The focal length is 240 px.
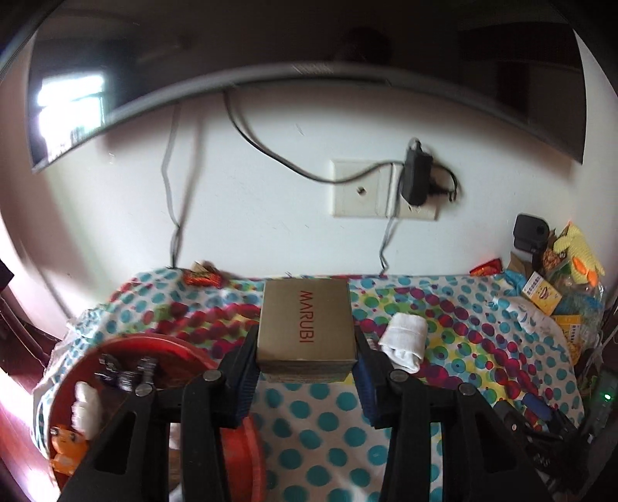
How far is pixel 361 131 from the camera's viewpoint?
271 mm

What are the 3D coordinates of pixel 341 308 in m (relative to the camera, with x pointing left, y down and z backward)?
(-0.017, 0.019, -0.107)

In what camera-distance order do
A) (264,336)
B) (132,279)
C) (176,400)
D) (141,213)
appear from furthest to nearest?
(132,279) → (141,213) → (264,336) → (176,400)

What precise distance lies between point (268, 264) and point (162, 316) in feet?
0.662

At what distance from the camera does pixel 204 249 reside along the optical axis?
1.276ft

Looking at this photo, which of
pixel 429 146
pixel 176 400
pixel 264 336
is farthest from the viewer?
pixel 429 146

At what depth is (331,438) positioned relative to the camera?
0.670 ft

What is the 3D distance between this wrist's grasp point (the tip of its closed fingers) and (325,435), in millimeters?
165

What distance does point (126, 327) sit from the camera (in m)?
0.303

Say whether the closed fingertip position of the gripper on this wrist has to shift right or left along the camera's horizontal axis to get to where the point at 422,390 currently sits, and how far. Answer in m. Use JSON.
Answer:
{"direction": "right", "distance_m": 0.039}

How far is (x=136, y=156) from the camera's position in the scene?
280 millimetres

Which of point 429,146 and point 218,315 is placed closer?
point 429,146

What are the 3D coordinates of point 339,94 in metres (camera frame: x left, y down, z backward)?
(-0.044, -0.220, -0.242)

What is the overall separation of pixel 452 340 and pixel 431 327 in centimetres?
4.0

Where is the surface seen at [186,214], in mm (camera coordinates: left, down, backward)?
(193, -86, -348)

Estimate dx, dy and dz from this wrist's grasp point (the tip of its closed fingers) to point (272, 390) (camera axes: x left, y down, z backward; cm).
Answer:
(3.7, 11.1, -12.1)

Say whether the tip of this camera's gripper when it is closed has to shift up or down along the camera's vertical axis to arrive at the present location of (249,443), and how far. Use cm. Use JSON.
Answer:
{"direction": "down", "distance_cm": 12.9}

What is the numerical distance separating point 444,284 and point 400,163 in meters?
0.239

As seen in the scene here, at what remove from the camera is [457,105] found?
229 millimetres

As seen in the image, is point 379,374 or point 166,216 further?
point 166,216

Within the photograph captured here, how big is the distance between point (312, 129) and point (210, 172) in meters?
0.156

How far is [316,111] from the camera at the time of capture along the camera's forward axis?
0.845ft

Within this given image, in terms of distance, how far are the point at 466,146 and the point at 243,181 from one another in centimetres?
34.3

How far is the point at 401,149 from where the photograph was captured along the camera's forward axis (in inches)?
11.08

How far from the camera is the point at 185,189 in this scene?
32.2 cm

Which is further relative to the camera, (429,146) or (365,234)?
(365,234)

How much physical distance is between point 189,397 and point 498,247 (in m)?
0.541
